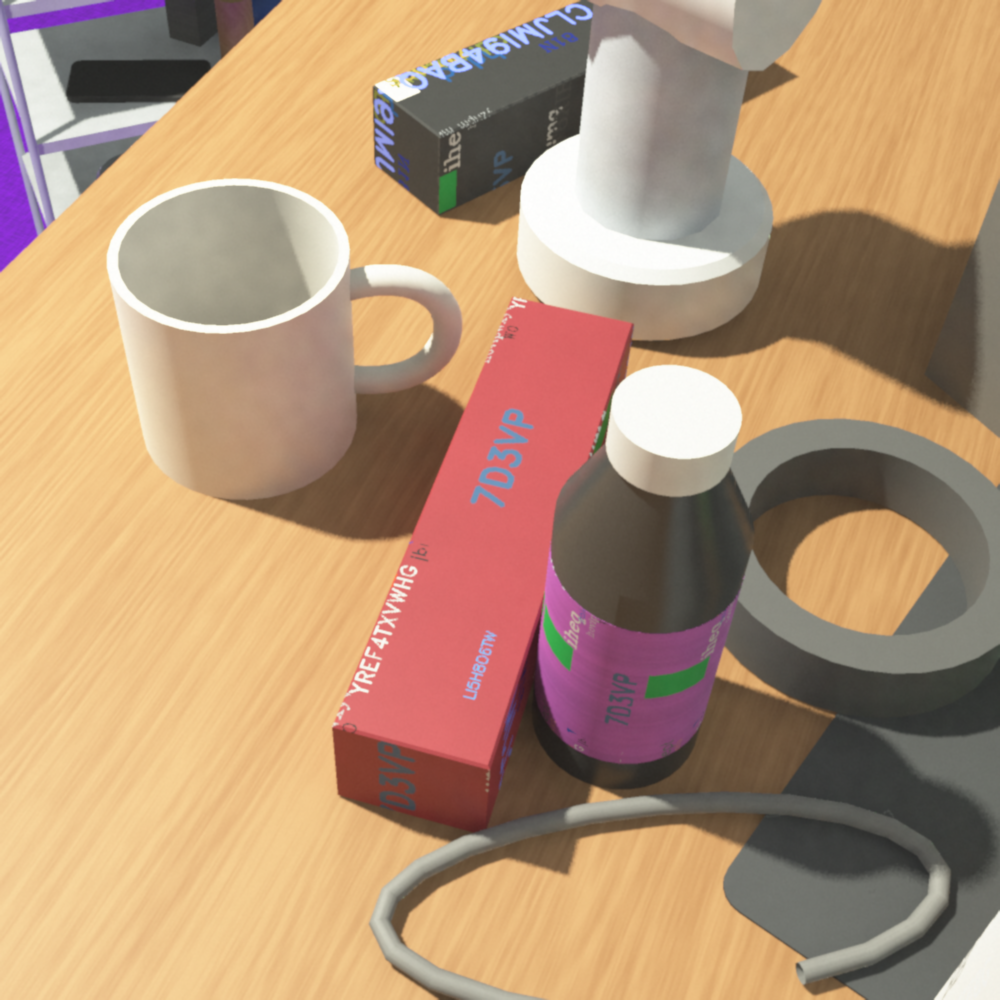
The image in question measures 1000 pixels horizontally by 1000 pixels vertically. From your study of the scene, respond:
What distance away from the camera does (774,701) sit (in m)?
0.428

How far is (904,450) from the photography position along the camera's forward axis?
1.525ft

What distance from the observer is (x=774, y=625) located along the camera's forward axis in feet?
1.363

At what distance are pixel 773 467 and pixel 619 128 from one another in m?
0.131

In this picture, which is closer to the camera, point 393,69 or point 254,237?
point 254,237

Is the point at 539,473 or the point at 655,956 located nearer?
the point at 655,956

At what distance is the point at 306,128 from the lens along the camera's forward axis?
24.03 inches

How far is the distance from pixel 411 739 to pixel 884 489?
198 millimetres

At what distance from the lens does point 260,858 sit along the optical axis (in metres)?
0.387

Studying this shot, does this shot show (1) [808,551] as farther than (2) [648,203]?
No

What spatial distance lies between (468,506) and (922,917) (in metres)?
0.172

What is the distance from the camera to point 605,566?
337 mm

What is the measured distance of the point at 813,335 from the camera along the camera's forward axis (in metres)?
0.538

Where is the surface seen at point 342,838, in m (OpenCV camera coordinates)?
(-0.044, 0.095, 0.392)

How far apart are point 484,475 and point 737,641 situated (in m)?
0.093

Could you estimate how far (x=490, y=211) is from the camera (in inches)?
22.77

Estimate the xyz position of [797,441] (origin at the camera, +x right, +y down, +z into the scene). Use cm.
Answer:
(9.9, -1.9, 46.5)
